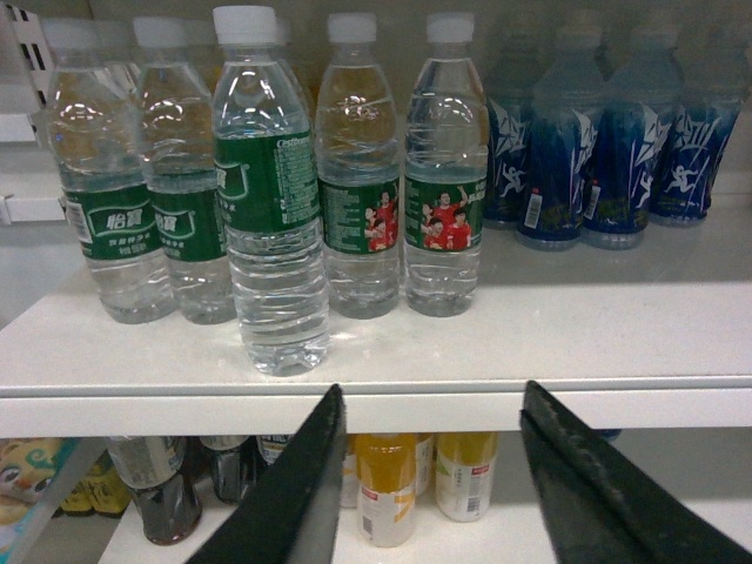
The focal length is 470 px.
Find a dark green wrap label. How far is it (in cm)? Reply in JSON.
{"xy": [272, 187], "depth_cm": 26.2}
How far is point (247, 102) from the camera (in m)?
0.248
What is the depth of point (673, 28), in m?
0.447
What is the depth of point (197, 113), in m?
0.320
